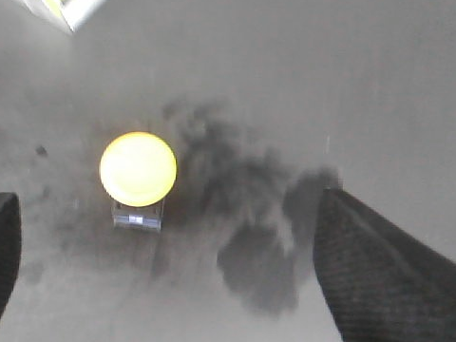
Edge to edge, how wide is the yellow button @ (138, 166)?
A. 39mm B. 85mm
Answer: A. 39mm
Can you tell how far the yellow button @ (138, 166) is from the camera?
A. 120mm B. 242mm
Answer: B. 242mm
